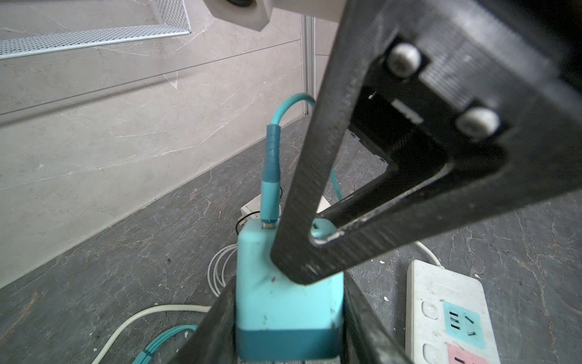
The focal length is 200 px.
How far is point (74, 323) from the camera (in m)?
0.284
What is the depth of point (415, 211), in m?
0.054
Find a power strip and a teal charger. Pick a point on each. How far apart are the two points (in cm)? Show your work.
Power strip: pixel (449, 330), depth ≈ 22.1 cm
Teal charger: pixel (289, 317), depth ≈ 7.3 cm
Gap in the image plane ≈ 20.6 cm
Depth gap = 22.1 - 7.3 = 14.8 cm
Straight-line distance = sqrt(gap in the image plane^2 + depth gap^2) = sqrt(20.6^2 + 14.8^2) = 25.4 cm
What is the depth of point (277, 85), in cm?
66.7
